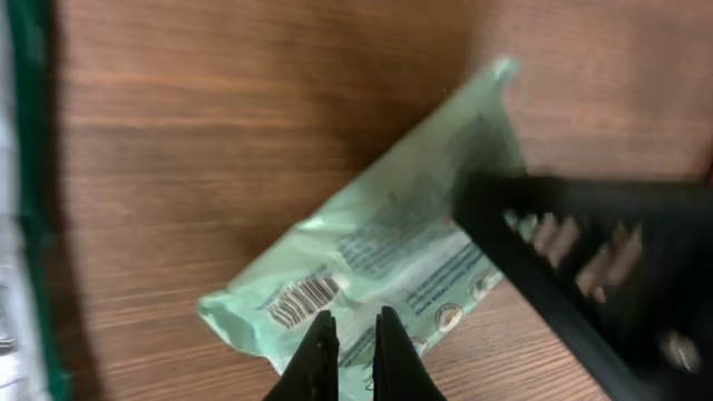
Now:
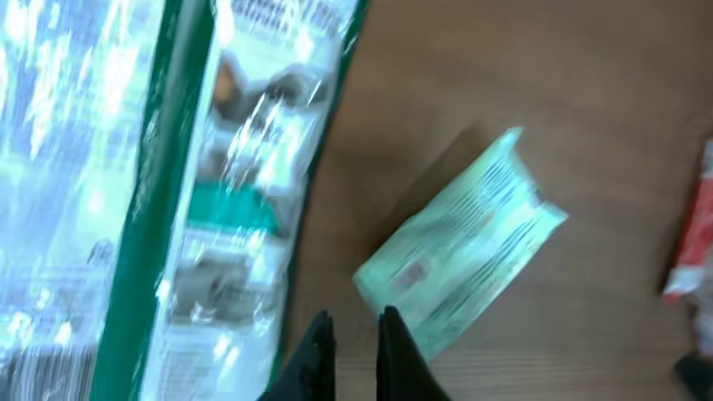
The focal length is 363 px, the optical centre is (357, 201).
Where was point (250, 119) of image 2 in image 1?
out of view
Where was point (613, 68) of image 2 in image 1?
out of view
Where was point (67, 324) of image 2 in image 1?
out of view
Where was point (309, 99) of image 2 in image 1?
out of view
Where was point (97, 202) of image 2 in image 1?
out of view
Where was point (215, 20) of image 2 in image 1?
out of view
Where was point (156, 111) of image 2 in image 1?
out of view
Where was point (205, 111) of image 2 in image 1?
out of view
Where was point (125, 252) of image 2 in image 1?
out of view
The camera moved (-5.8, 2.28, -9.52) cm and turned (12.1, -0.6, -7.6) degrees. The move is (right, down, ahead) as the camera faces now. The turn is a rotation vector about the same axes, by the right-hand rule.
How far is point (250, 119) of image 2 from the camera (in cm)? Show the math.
Match in image 1: out of view, so can't triangulate
Depth by eye: about 16.5 cm
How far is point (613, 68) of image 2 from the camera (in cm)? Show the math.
Match in image 1: out of view, so can't triangulate
Depth by eye: about 25.8 cm
